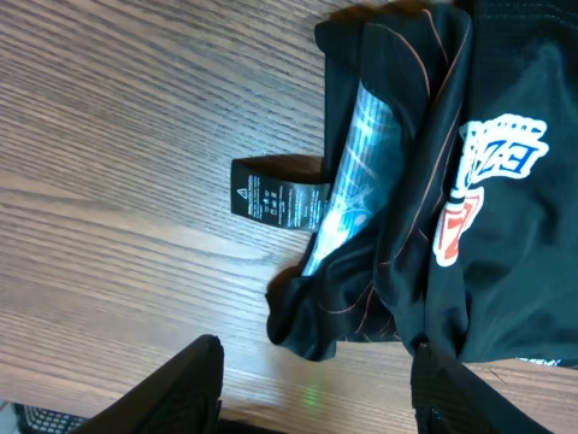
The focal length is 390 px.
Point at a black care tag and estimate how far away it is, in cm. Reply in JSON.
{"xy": [285, 204], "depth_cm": 17.6}
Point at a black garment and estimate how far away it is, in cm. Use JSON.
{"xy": [572, 283], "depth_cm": 18.0}
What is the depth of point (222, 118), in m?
0.16
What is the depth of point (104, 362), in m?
0.29
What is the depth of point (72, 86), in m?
0.16
